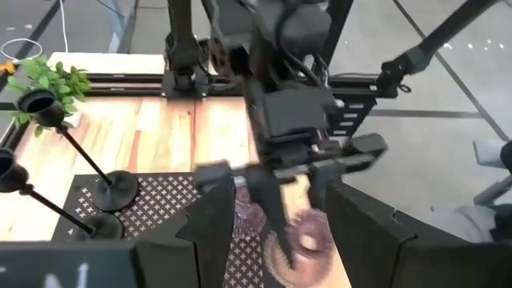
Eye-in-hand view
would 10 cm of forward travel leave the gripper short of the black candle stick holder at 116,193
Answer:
Yes
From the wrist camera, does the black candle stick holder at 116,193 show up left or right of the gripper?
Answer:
Left
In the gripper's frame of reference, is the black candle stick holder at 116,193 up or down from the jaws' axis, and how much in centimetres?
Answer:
14.0 cm down
